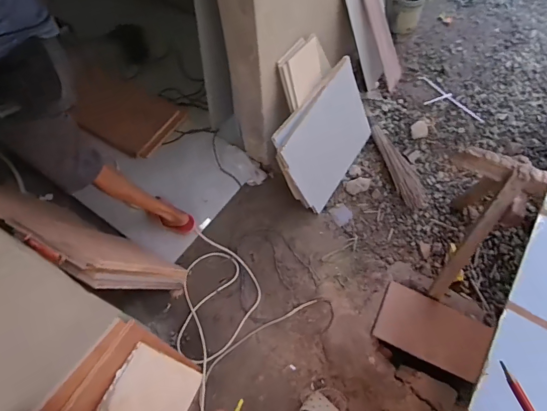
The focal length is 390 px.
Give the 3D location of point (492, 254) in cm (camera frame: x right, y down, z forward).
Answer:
(85.1, 18.8, 149.8)

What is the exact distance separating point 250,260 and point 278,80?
2.240 ft

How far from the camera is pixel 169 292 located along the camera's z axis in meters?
1.437

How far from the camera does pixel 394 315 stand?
4.477 ft

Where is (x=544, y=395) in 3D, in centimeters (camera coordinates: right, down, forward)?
(71.4, 50.0, 101.7)

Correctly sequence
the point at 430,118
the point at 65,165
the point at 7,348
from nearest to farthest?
the point at 7,348 < the point at 65,165 < the point at 430,118

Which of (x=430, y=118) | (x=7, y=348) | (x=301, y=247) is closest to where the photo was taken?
(x=7, y=348)

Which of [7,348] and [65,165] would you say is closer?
[7,348]

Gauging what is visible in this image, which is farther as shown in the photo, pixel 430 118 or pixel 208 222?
pixel 430 118

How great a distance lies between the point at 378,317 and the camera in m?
1.370

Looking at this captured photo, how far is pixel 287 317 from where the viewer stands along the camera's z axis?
1.426m

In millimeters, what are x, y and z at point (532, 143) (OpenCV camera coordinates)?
(1069, -256, 1593)

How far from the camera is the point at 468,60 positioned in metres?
1.814

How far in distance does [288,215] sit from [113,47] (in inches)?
47.28

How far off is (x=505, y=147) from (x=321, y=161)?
2.532 ft

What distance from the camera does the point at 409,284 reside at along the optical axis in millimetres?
1448

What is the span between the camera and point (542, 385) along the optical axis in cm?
102.0

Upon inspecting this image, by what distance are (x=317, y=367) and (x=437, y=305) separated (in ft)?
1.534

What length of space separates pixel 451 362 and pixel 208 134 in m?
1.283

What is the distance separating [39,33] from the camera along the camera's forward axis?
0.931 meters

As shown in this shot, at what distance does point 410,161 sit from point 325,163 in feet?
1.327

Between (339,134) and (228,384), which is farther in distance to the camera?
(339,134)

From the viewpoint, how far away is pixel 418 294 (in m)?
1.361
